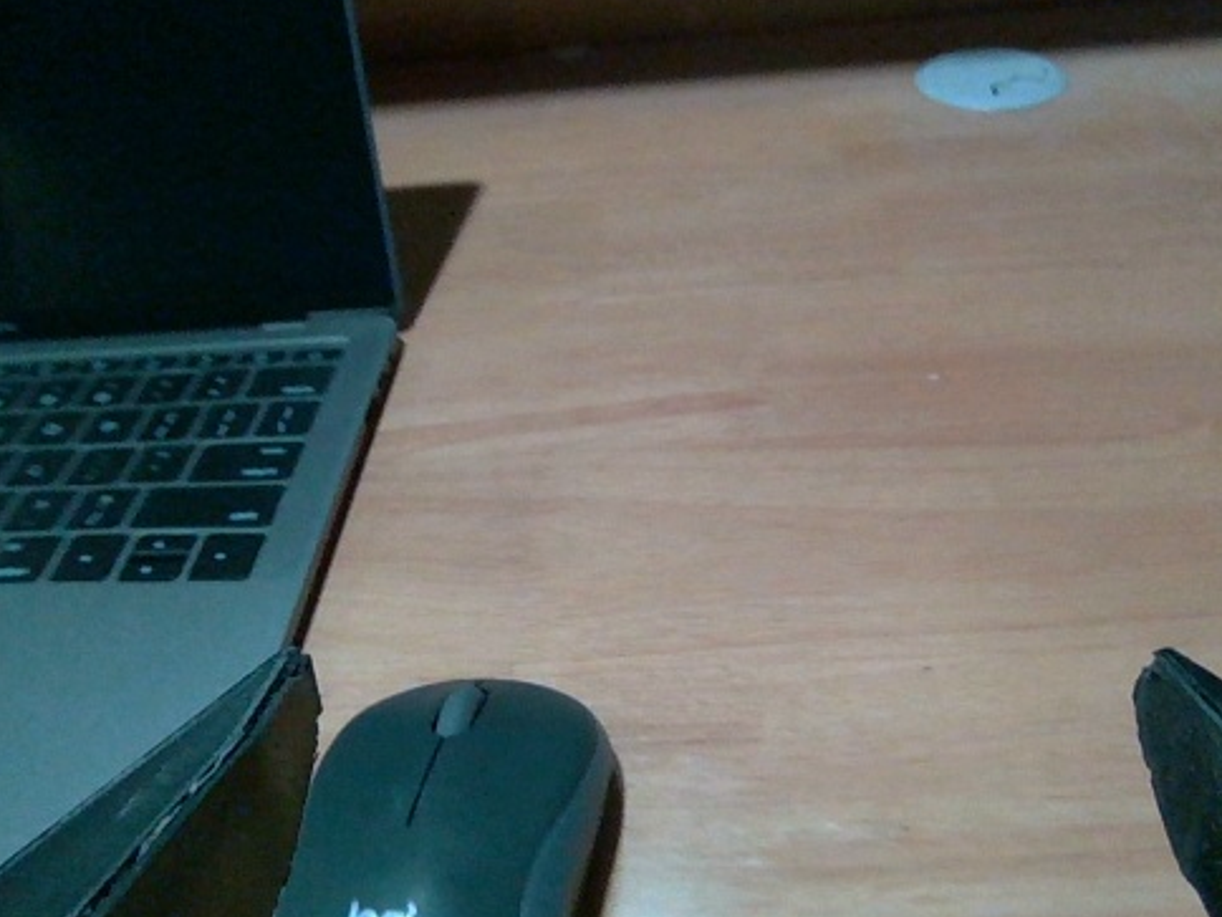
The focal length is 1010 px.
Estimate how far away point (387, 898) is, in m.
0.16
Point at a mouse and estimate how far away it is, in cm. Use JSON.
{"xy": [433, 877], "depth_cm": 16.5}
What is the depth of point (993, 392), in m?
0.31
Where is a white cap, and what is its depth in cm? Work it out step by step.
Position in the image: (990, 82)
Edge pixels: (915, 80), (1066, 80)
Size in the image = 1066 - 915 = 151 px
True size: about 7.1 cm
Depth = focal length * true size / size in the image = 1010 * 7.1 / 151 = 47.5 cm
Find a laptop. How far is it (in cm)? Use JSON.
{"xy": [56, 352], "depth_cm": 35.8}
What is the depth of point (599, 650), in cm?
24.8
